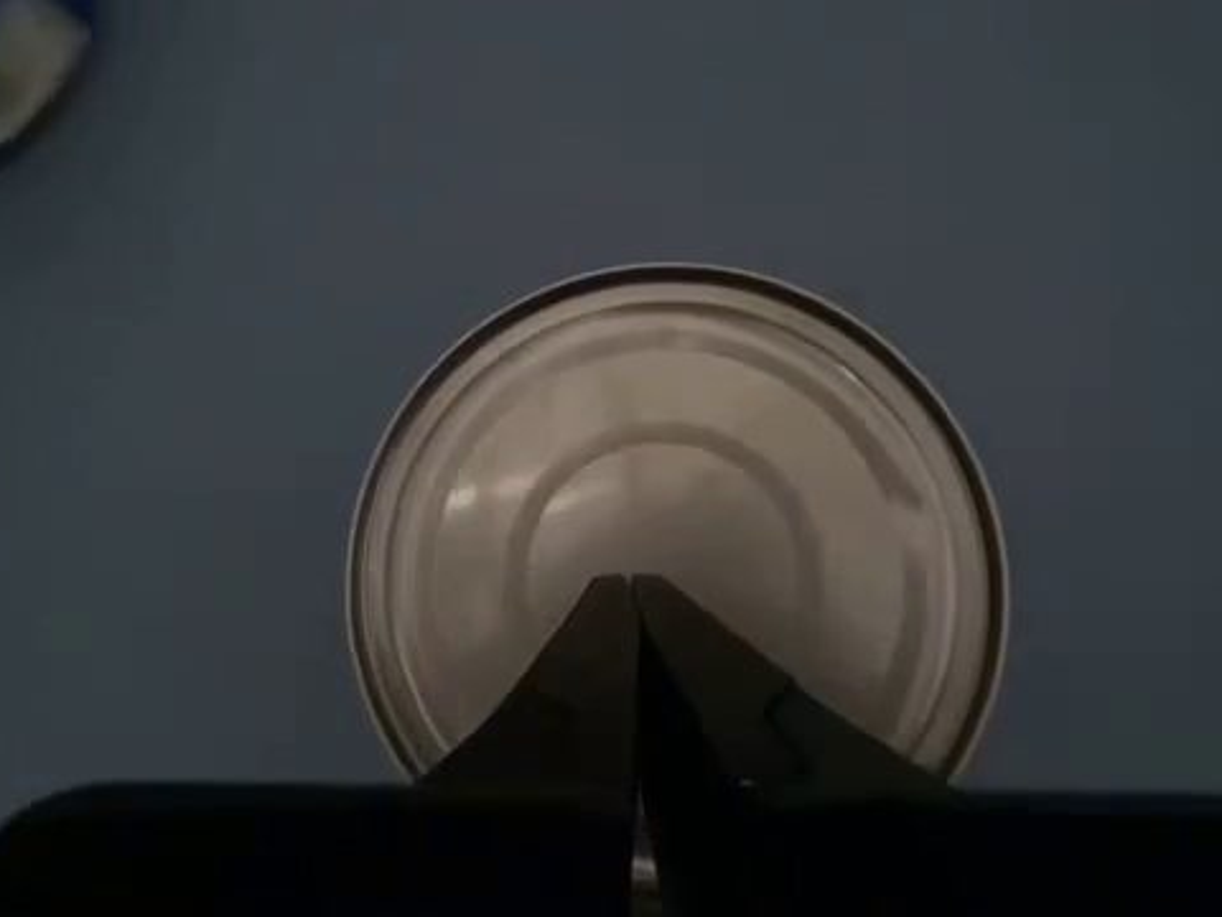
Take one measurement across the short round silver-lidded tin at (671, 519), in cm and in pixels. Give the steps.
Physical size ≈ 10.5 cm
Edge pixels: (355, 519), (996, 519)
Size in pixels = 996 - 355 = 641 px
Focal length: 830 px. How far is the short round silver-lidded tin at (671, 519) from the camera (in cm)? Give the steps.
Distance = focal length × physical size / size in pixels = 830 × 10.5 / 641 = 13.6 cm
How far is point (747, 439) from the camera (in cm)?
13.3
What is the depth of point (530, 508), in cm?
13.9
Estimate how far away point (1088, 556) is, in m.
0.130
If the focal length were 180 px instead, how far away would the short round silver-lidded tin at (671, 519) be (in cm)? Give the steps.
Distance = focal length × physical size / size in pixels = 180 × 10.5 / 641 = 2.9 cm
